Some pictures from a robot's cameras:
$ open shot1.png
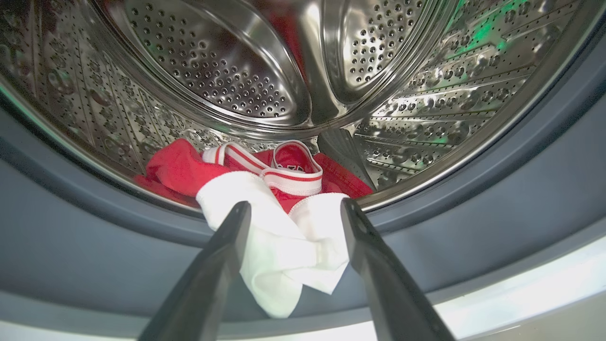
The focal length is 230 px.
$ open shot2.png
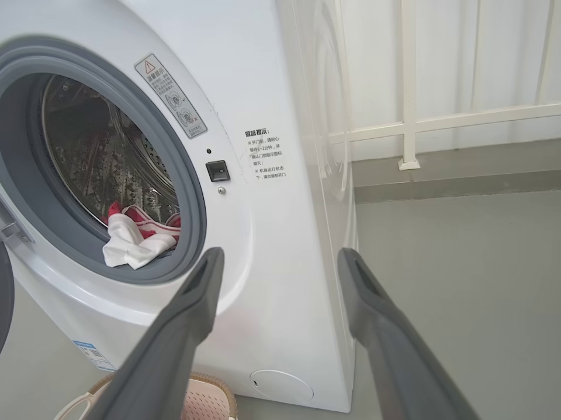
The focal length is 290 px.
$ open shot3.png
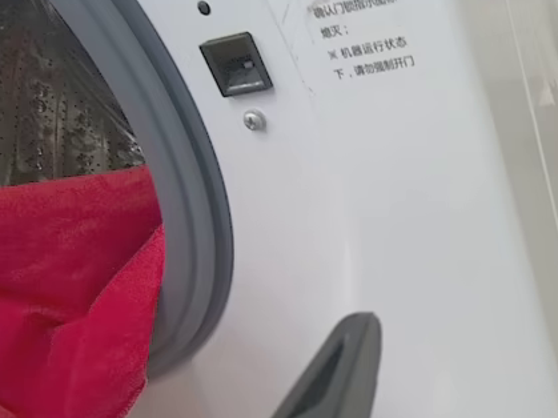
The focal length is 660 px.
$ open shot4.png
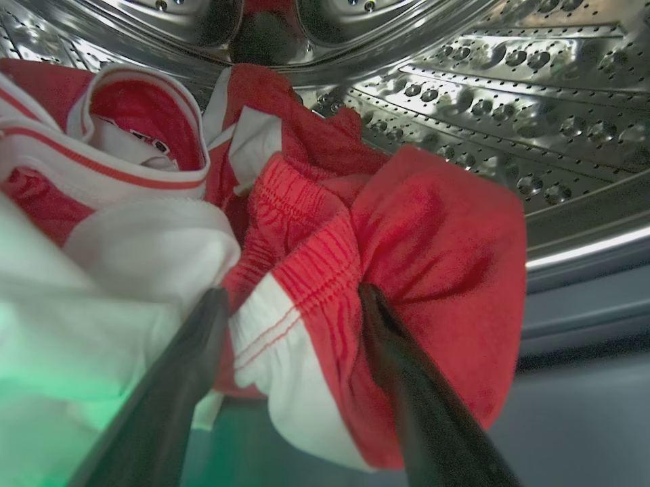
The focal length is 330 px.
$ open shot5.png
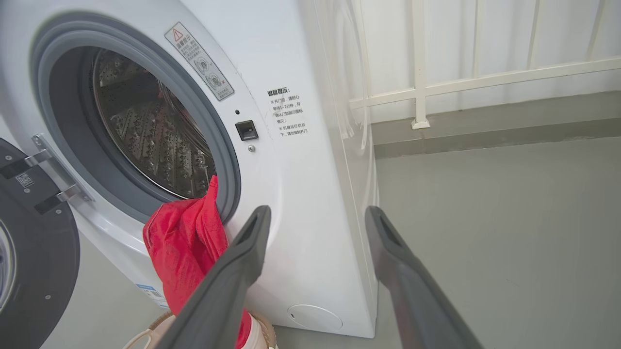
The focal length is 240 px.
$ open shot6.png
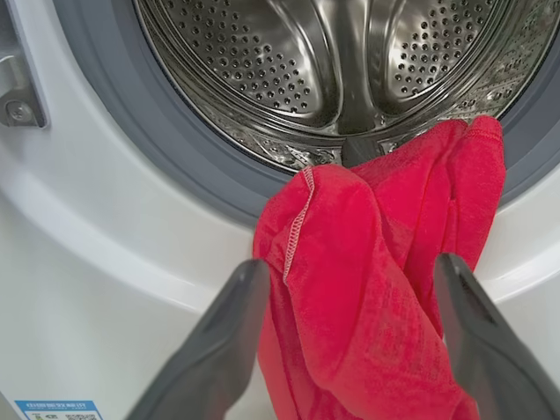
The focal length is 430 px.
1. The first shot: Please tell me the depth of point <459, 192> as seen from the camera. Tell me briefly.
I'd estimate 17.8 centimeters.
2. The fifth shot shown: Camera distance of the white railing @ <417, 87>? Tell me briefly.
Depth: 88.8 centimeters.
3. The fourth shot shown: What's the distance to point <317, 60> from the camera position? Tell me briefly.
27.3 centimeters.
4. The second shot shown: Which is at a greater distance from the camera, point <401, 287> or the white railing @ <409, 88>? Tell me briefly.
Probably the white railing @ <409, 88>.
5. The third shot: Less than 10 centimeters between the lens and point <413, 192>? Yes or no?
No
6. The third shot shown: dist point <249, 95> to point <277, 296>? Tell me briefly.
10.3 centimeters or so.
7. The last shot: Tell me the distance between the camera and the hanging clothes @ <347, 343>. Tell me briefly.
27.3 centimeters or so.
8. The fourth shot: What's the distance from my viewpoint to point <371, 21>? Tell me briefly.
Roughly 24.8 centimeters from the viewpoint.
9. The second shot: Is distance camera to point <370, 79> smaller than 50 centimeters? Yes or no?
No
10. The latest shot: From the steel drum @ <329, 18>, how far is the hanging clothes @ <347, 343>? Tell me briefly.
Close to 39.8 centimeters.
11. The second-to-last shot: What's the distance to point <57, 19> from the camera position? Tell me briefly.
About 24.3 centimeters from the camera.
